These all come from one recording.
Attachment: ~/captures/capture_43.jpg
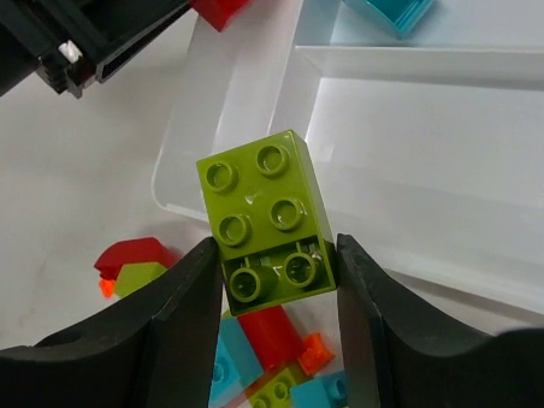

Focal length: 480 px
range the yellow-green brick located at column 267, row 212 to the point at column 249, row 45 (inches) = 9
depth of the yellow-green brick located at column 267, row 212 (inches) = 5
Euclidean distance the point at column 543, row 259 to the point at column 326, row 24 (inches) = 7
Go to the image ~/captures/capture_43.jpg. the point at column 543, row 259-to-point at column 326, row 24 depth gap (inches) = 3
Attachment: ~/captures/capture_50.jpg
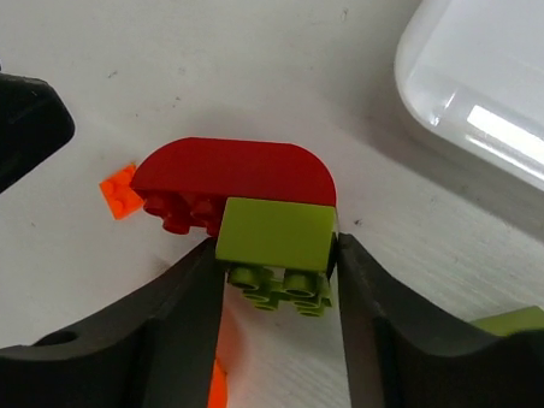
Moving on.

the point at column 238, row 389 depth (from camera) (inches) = 7
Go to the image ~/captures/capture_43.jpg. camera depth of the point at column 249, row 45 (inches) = 13
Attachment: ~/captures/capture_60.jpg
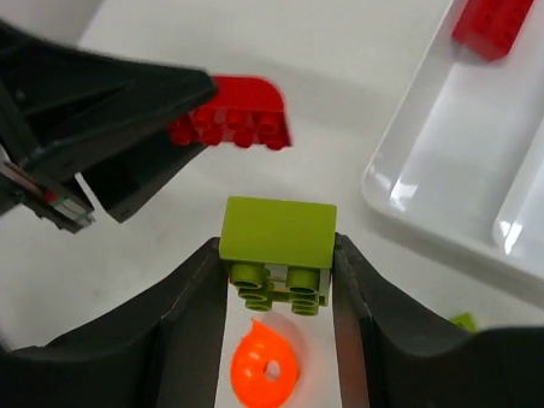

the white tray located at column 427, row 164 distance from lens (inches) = 12
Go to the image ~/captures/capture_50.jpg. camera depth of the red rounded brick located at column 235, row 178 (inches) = 5
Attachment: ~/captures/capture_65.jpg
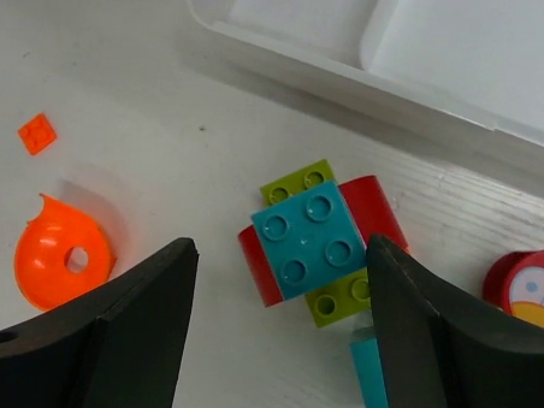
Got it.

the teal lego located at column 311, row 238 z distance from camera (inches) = 6
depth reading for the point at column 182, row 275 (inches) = 5
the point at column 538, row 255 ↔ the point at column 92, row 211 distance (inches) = 8
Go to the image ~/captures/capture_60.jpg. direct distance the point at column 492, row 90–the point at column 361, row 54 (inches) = 4
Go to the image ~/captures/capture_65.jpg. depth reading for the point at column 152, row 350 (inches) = 4
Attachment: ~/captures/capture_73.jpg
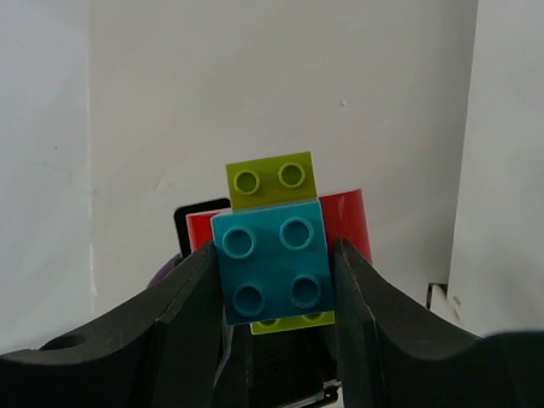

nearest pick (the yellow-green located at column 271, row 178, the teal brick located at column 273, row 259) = teal brick
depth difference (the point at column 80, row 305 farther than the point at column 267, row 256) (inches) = 26
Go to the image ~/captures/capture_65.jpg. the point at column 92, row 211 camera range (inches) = 9
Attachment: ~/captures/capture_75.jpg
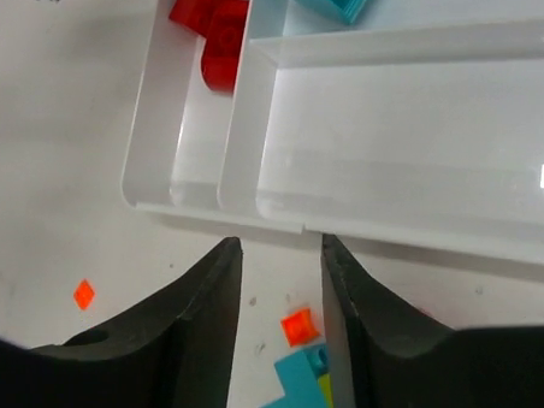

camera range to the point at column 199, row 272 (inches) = 5
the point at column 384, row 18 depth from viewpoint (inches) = 10
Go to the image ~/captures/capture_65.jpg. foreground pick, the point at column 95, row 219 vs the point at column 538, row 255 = point at column 538, row 255
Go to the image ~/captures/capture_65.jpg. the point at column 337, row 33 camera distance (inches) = 9
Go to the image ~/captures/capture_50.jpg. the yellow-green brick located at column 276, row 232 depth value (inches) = 5
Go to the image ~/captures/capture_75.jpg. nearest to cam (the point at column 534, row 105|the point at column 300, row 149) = point at column 534, row 105
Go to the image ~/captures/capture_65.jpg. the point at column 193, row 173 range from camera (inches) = 9
